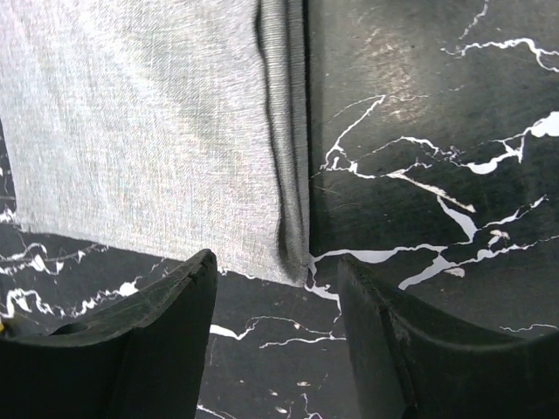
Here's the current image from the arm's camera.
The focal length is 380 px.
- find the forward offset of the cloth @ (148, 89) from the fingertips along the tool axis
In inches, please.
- 3.8 in.
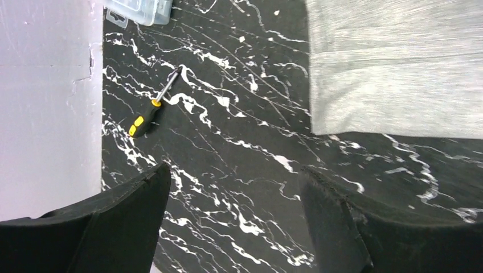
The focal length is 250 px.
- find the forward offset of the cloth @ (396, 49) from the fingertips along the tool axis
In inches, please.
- 4.6 in.
